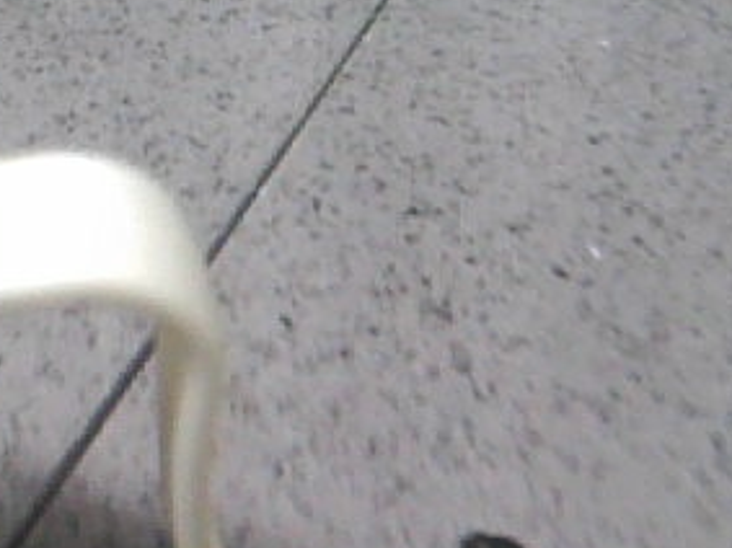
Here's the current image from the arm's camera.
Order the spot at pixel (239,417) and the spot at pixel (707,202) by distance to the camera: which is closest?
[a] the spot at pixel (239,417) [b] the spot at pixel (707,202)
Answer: a
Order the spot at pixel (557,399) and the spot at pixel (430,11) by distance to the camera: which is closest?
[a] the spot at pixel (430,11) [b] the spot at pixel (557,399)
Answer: b
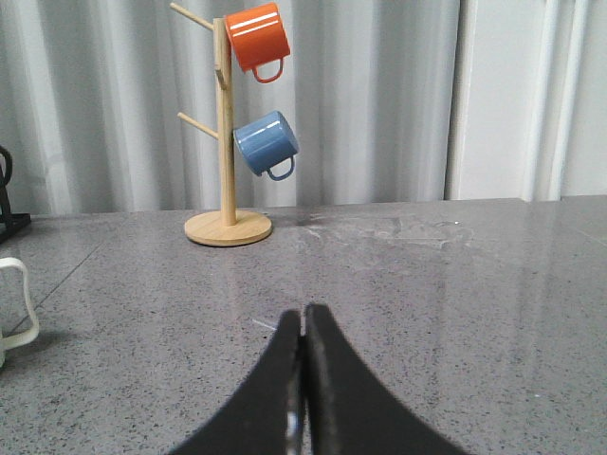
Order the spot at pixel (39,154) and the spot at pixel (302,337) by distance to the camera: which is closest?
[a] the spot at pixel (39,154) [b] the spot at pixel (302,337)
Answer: b
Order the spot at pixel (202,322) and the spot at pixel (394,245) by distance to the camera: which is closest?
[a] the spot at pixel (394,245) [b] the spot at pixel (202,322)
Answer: b
